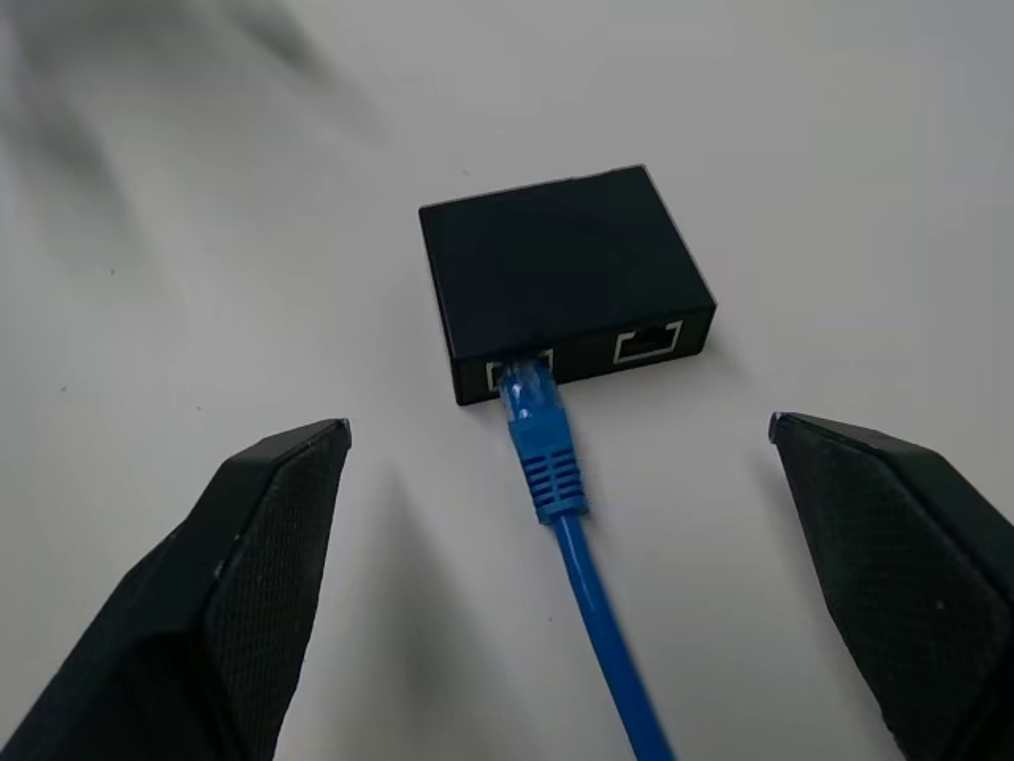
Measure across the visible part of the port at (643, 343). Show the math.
Physical span: about 1.4 cm
Edge pixels: (615, 350), (679, 336)
Apparent span = sqrt((679 - 615)^2 + (350 - 336)^2) = 66 px
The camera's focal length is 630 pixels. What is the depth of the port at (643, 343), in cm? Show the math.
Distance from the camera = focal length * physical span / apparent span = 630 * 1.4 / 66 = 13.4 cm
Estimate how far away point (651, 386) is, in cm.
13.8
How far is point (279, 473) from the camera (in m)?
0.074
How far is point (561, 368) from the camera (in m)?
0.134
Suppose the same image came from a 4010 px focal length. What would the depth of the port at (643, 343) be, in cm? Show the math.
Distance from the camera = focal length * physical span / apparent span = 4010 * 1.4 / 66 = 85.1 cm
